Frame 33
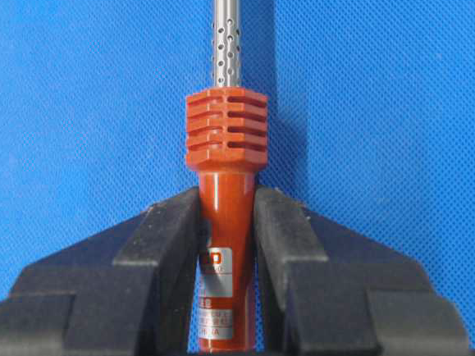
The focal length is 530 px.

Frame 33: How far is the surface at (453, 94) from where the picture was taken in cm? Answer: 15.9 centimetres
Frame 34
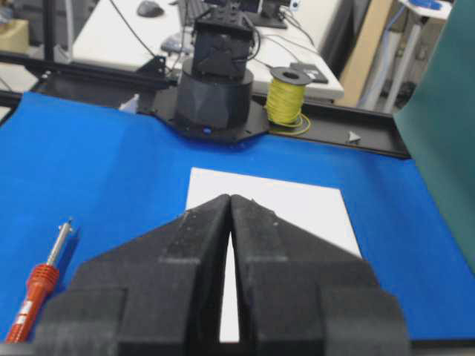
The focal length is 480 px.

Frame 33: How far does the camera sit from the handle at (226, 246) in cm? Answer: 14.6 centimetres
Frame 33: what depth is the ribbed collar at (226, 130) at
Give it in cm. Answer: 14.6 centimetres
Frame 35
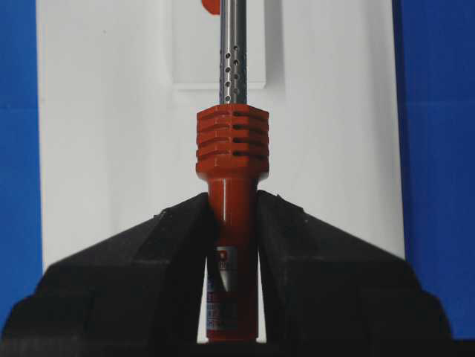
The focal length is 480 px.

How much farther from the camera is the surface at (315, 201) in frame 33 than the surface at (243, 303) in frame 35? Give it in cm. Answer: 2.2 centimetres
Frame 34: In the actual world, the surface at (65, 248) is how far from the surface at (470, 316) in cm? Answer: 39.4 centimetres
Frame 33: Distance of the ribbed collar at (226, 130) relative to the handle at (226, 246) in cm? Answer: 3.2 centimetres
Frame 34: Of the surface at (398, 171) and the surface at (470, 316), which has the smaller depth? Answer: the surface at (470, 316)
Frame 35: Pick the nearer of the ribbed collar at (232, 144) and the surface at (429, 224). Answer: the ribbed collar at (232, 144)
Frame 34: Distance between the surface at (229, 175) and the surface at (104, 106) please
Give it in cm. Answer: 25.7 centimetres
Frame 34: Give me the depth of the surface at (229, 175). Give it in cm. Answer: 60.6 centimetres
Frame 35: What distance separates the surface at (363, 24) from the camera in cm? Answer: 31.2 centimetres
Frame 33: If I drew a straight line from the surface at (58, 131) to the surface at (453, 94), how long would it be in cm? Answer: 12.9 centimetres
